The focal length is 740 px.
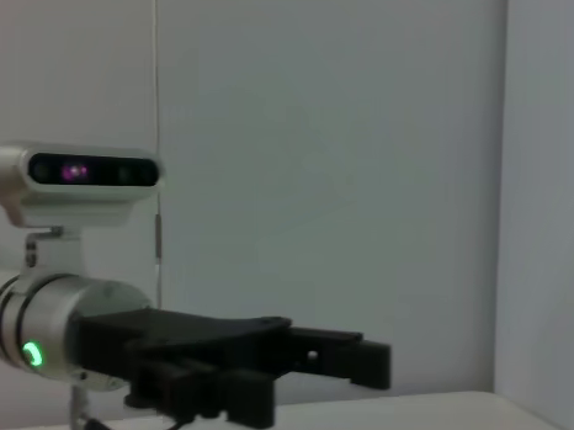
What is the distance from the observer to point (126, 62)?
70.2 centimetres

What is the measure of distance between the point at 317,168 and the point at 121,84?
0.208 metres

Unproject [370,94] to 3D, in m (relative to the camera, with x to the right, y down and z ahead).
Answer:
(0.085, -0.123, 0.765)

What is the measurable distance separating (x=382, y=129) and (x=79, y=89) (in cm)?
30.1

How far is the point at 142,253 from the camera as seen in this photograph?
0.733 metres

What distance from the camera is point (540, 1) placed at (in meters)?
0.735

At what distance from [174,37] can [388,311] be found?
0.359 metres

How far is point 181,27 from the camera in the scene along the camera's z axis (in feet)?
2.329

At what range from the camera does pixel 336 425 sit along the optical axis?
29.05 inches

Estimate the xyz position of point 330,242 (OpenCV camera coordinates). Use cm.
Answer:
(4.6, 2.8, 77.9)

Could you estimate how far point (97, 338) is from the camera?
381mm

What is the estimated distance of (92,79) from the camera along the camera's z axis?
0.698m

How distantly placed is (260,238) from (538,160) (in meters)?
0.289

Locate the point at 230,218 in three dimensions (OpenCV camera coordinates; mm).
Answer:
(-56, 4, 750)

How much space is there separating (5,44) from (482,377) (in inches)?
23.73

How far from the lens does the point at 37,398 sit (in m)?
0.722

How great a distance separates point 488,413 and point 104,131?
0.484m

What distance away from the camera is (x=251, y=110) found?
73.8 cm
